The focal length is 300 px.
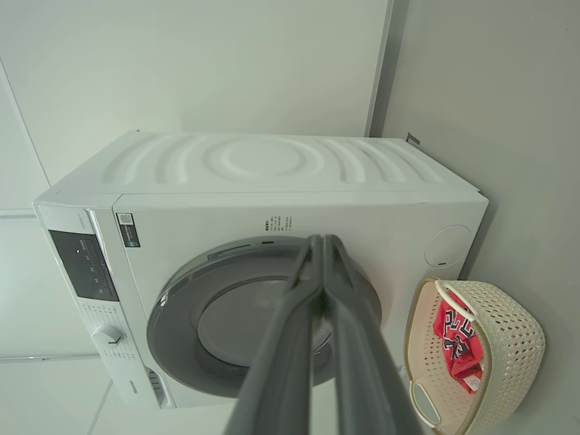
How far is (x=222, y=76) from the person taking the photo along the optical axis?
978 mm

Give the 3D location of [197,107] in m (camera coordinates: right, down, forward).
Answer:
(-0.301, -0.356, 1.012)

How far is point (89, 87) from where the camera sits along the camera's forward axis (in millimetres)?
924

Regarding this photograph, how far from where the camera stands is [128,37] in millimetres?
879

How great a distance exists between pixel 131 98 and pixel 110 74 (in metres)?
0.08

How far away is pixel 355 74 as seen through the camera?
1006 mm

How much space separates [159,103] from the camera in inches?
38.78

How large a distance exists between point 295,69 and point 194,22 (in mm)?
313

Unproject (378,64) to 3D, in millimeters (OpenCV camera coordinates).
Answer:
(291, -505, 994)

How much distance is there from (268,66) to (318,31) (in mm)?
184

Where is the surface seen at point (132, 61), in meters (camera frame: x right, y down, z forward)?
(-0.458, -0.452, 0.915)

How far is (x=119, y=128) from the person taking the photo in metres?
1.00

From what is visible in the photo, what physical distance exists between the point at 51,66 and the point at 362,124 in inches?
37.75

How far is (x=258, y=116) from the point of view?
104.4 centimetres

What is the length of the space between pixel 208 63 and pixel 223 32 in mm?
96

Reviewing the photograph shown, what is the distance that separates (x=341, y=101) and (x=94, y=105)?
77.4 cm

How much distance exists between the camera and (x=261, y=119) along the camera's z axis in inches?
41.32

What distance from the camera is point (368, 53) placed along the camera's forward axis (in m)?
0.98
